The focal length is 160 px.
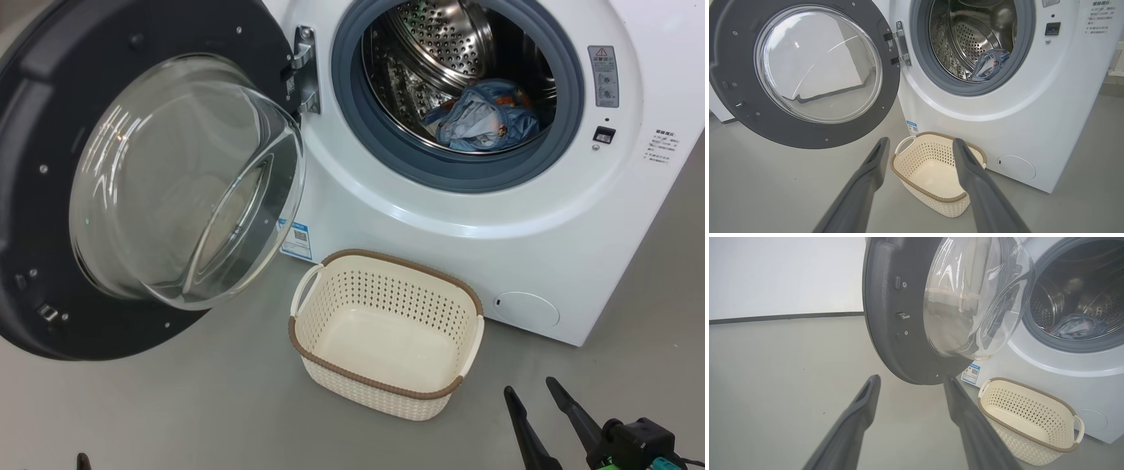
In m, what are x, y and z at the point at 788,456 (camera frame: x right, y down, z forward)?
(-0.408, 0.340, 0.478)

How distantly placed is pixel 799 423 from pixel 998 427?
68.8 cm

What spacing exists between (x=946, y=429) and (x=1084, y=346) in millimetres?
502

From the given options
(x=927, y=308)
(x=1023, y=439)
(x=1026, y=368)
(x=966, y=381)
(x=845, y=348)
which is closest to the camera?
(x=927, y=308)

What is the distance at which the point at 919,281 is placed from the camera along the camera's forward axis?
0.236 meters

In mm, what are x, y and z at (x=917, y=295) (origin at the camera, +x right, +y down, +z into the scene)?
(1, -83, 243)

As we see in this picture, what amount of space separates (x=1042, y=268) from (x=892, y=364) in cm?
48.7

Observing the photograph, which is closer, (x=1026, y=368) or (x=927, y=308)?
(x=927, y=308)

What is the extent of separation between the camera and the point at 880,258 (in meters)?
0.195

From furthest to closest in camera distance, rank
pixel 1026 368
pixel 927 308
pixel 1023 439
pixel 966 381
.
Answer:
pixel 966 381
pixel 1026 368
pixel 1023 439
pixel 927 308

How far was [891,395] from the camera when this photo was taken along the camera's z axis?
70.1 centimetres

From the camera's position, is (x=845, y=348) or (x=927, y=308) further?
(x=845, y=348)

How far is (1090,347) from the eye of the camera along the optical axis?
0.431m

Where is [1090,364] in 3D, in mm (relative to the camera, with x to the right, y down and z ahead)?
(520, 45, 445)

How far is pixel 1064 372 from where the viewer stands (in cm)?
48.8

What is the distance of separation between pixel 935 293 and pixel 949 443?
0.490 metres

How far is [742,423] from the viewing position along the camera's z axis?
1.825 feet

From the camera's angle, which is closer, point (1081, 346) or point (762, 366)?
point (1081, 346)

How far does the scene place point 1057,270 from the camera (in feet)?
1.993

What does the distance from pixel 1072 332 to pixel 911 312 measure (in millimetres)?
590

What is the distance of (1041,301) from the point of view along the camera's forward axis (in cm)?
67.4

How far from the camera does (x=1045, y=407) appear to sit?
1.752 feet

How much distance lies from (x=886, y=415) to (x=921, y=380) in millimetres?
362
